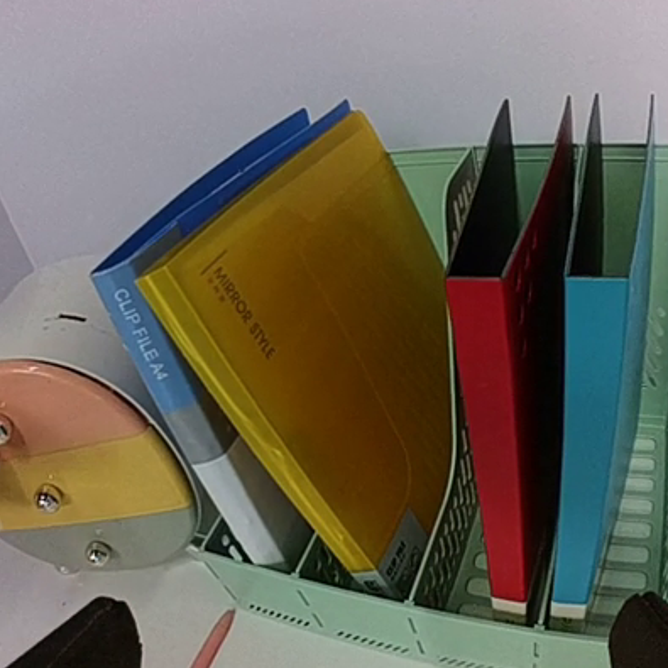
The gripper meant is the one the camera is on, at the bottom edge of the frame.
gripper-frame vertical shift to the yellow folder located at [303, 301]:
Down 1.3 inches
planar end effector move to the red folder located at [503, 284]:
Right 1.6 inches, then up 0.9 inches
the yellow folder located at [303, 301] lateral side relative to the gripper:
Left
